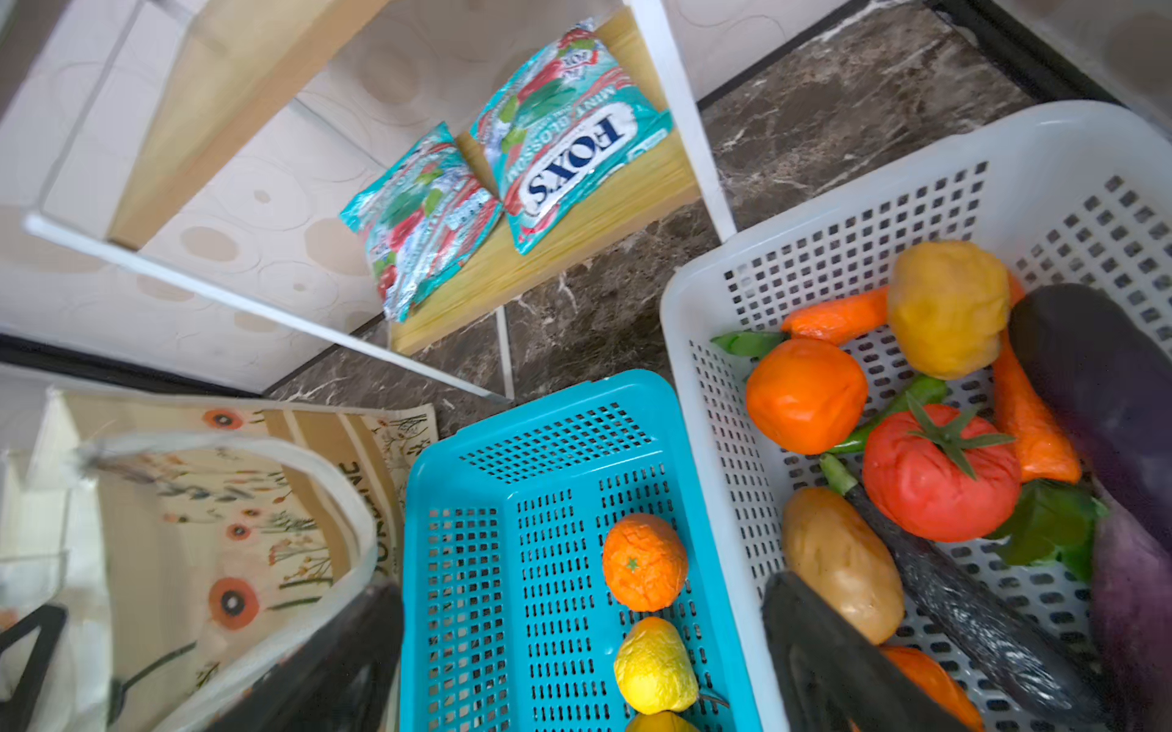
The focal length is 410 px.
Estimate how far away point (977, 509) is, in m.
0.220
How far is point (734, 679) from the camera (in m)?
0.220
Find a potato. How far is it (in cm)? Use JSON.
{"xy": [836, 552], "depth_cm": 24.5}
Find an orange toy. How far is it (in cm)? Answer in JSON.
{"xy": [644, 557], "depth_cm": 30.7}
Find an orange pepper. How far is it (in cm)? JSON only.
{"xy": [807, 382], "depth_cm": 27.1}
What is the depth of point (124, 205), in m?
0.219
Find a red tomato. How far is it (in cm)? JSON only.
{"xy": [946, 507], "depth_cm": 22.5}
